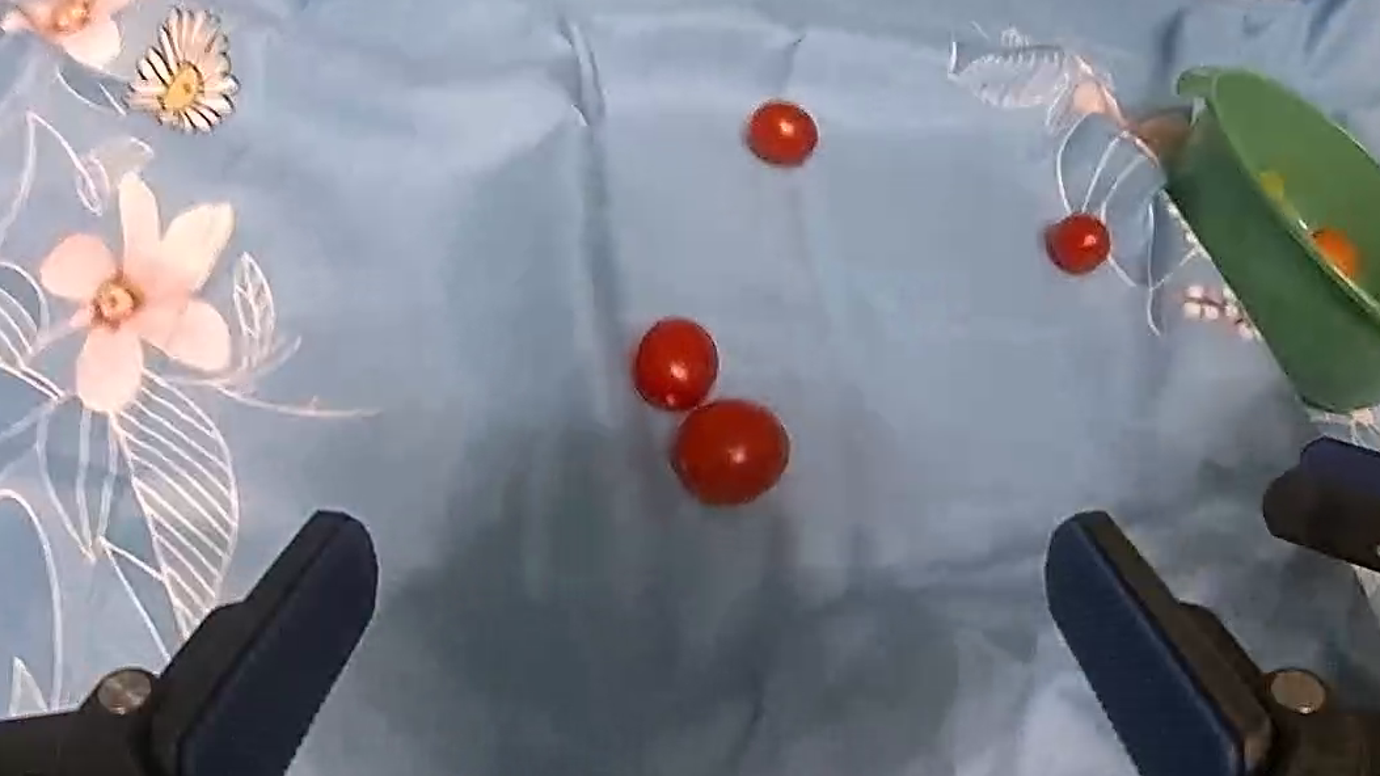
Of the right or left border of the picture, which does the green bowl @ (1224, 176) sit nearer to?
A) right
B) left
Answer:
A
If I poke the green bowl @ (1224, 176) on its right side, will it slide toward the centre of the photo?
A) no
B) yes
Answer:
B
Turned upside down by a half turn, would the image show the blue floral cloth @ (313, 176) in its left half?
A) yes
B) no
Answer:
B
